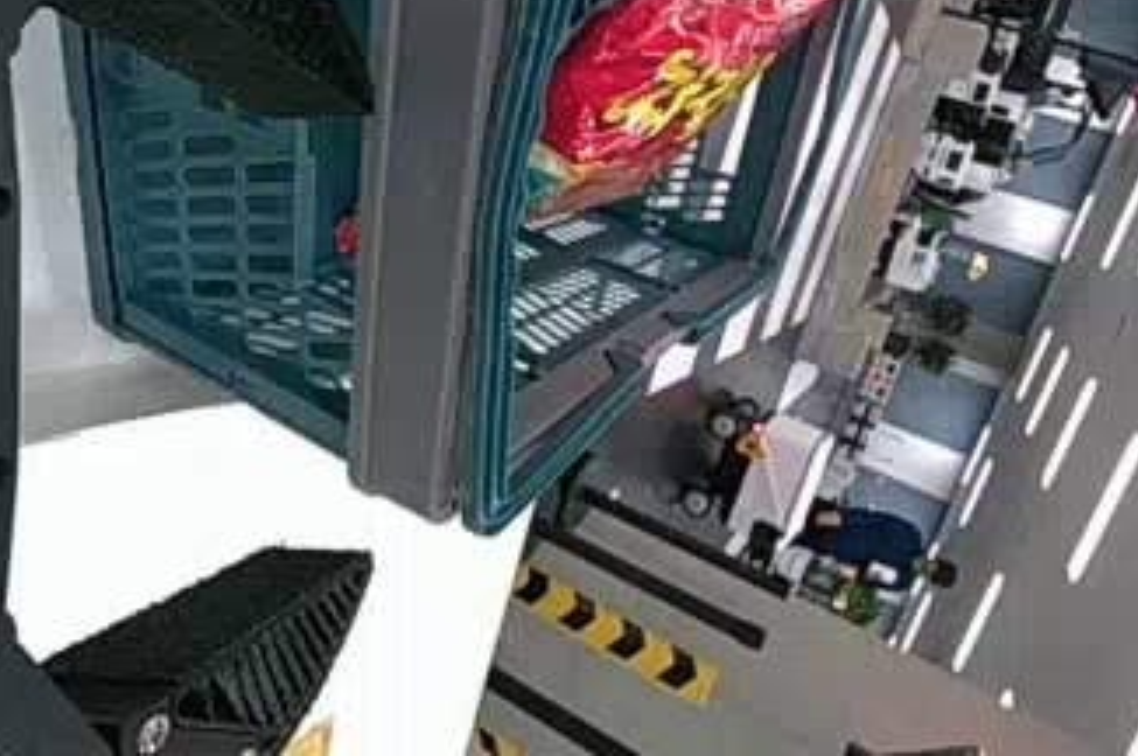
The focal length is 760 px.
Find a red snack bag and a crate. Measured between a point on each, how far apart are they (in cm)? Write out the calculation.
Red snack bag: at (667, 50), depth: about 27.9 cm
Crate: at (218, 187), depth: about 22.1 cm
Difference across the image: about 14.6 cm
Depth difference = 27.9 - 22.1 = 5.8 cm
Distance = sqrt(difference across the image^2 + depth difference^2) = sqrt(14.6^2 + 5.8^2) = 15.7 cm
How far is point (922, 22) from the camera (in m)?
5.728
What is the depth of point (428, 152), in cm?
17.5
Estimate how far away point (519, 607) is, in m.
2.660
